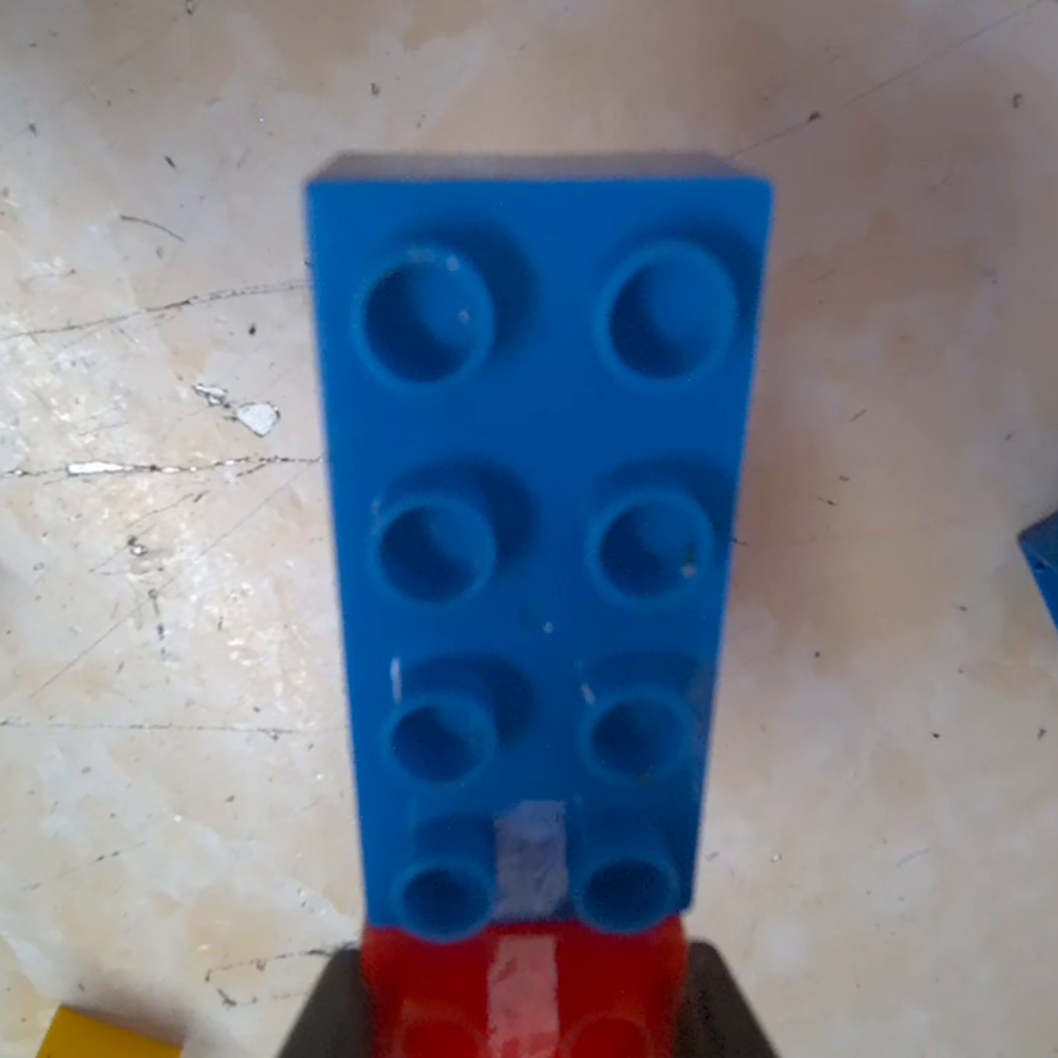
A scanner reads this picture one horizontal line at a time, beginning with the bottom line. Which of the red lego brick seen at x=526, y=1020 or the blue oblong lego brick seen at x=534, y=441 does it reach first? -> the red lego brick
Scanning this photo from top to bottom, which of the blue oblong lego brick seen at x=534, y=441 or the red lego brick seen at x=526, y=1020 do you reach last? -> the red lego brick
